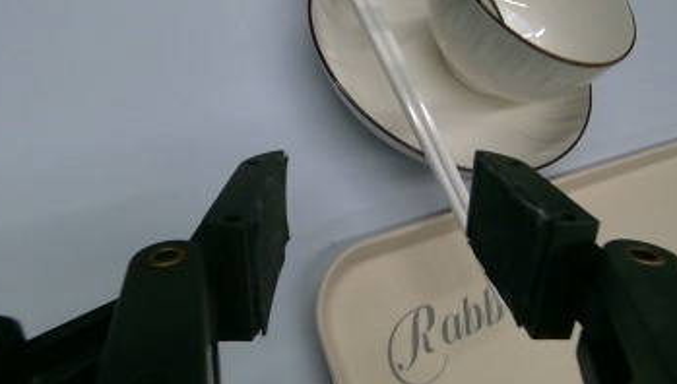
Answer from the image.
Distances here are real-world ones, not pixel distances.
The spot at x=47, y=125 and the spot at x=324, y=264 sit about 14.2 centimetres from each other.
The spot at x=14, y=309 and the spot at x=64, y=227 sit about 3.5 centimetres from each other.
The spot at x=212, y=158 and the spot at x=431, y=76 sit about 14.2 centimetres from each other.
The camera's distance to the spot at x=319, y=18 is greater than its distance to the spot at x=324, y=264 by 3.1 centimetres.
